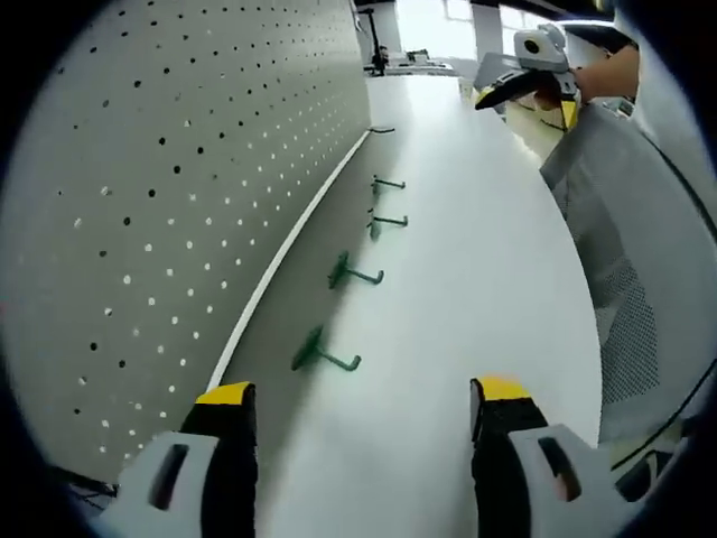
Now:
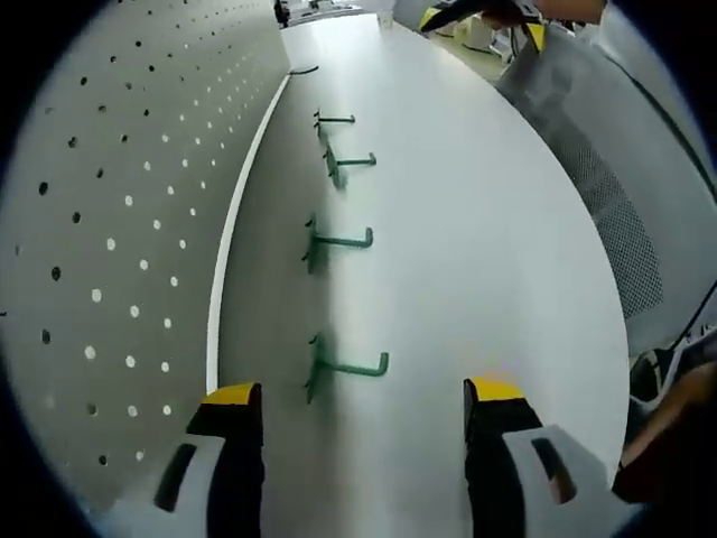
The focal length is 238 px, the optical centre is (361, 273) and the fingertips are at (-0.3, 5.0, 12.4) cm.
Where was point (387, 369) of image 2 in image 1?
[356, 367]
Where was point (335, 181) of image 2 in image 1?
[371, 231]
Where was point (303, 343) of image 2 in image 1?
[305, 330]
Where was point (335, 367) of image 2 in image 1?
[322, 353]
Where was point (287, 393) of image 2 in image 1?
[278, 359]
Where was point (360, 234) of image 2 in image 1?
[374, 273]
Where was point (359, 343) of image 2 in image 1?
[344, 343]
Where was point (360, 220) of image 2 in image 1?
[378, 263]
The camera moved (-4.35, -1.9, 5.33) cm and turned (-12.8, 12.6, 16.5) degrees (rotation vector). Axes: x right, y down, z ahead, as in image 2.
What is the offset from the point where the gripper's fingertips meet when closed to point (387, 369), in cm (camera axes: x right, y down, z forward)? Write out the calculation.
In image 1: (356, 367)
Lens distortion: small
Without the rotation = (356, 367) rotated by (12.8, -12.6, -16.5) degrees = (324, 316)
Shift in x = 324 - 387 = -63 px
Pixels from centre = 324 - 361 = -37 px
Depth = (focal length * move right - pixels from centre * move ahead) / shift = (238 * (-4.35) - (-37) * 5.33) / (-63) = (-1035.3 - (-197.21)) / (-63) = -838.09 / (-63) = 13.3 cm
Right of the camera ~ 1.5 cm
Down from the camera ~ 5.7 cm
From the fingertips = (right, down, depth) - fingertips = (1.5, 5.7, 13.3) - (-0.3, 5.0, 12.4) = (1.8, 0.7, 0.9) cm
Between the fingers? maybe
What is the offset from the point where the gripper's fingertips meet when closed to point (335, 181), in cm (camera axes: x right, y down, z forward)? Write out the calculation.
In image 1: (371, 231)
Lens distortion: small
Without the rotation = (371, 231) rotated by (12.8, -12.6, -16.5) degrees = (296, 179)
Shift in x = 296 - 335 = -39 px
Pixels from centre = 296 - 361 = -65 px
Depth = (focal length * move right - pixels from centre * move ahead) / shift = (238 * (-4.35) - (-65) * 5.33) / (-39) = (-1035.3 - (-346.45)) / (-39) = -688.85 / (-39) = 17.7 cm
Right of the camera ~ -2.1 cm
Down from the camera ~ -7.4 cm
From the fingertips = (right, down, depth) - fingertips = (-2.1, -7.4, 17.7) - (-0.3, 5.0, 12.4) = (-1.8, -12.4, 5.3) cm
Between the fingers? no
